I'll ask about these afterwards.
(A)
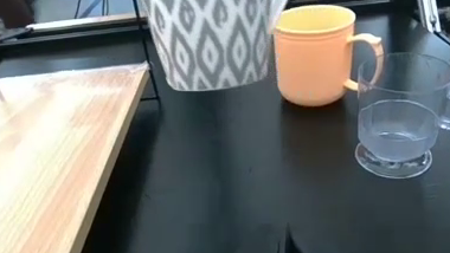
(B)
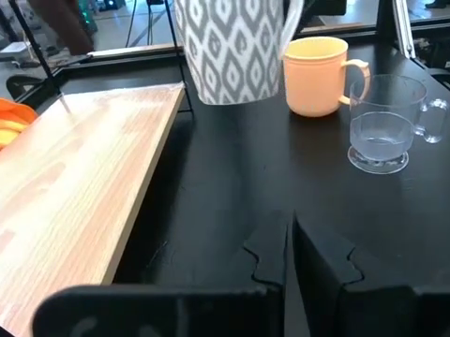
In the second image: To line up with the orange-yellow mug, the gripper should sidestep right.
